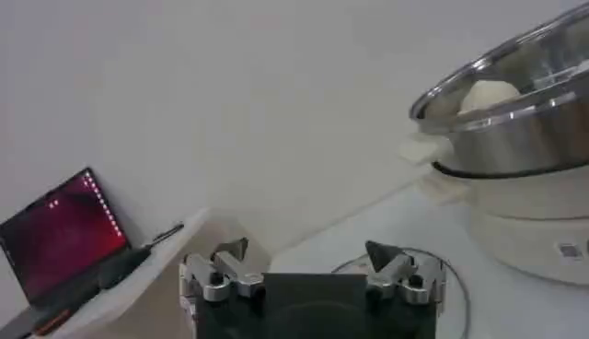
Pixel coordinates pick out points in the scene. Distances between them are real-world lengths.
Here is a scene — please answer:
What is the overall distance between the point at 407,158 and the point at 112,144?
2.365 feet

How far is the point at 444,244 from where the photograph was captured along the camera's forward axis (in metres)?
0.489

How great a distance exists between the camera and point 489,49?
619 mm

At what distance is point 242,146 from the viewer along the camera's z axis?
28.99 inches

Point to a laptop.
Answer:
(63,241)

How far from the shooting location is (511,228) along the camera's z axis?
12.73 inches

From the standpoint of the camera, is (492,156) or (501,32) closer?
(492,156)

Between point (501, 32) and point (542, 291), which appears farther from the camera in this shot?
point (501, 32)

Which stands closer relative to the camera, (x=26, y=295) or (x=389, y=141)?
(x=389, y=141)

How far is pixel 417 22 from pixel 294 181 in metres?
0.436

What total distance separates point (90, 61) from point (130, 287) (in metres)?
0.543

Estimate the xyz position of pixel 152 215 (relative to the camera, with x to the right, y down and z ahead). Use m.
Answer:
(-0.375, 0.121, 0.810)

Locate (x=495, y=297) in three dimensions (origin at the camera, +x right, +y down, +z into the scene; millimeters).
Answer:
(245, 153, 363)

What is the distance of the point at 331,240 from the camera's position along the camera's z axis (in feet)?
2.332

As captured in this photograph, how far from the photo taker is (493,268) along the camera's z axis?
15.63 inches

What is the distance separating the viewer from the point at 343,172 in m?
0.734

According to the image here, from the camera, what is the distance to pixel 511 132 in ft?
0.852

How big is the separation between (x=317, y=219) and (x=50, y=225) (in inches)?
28.14
